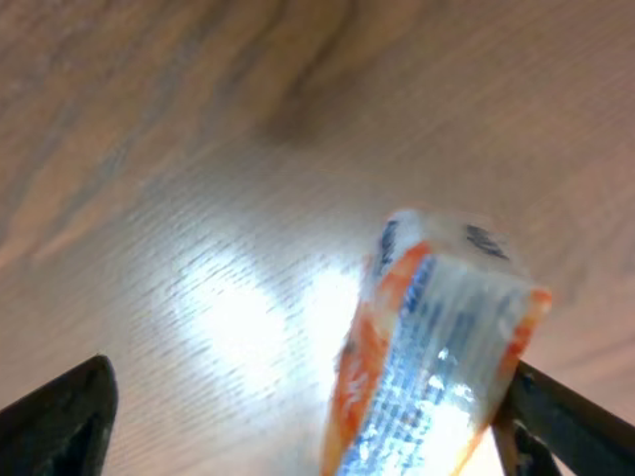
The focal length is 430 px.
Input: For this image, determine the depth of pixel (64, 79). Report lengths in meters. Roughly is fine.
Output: 0.17
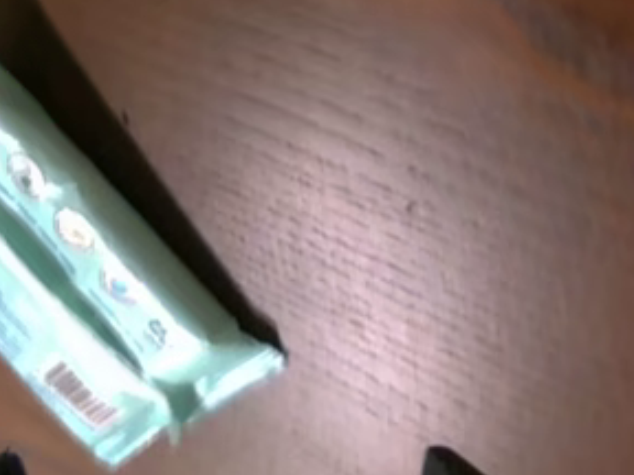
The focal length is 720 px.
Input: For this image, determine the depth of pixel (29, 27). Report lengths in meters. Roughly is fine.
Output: 0.19
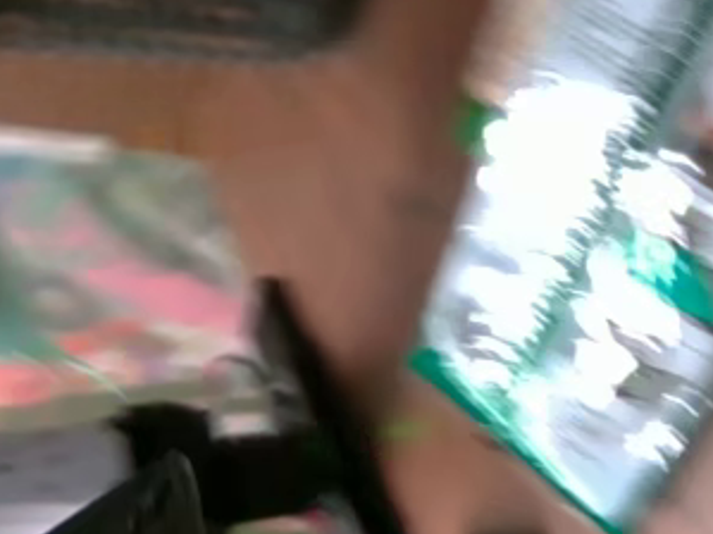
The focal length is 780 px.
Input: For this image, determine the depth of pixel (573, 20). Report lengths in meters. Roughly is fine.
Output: 0.28
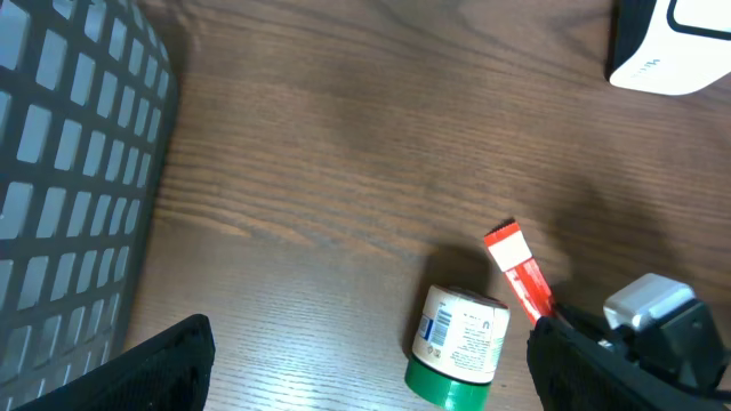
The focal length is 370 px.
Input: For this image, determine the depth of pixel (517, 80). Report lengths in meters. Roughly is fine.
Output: 0.36
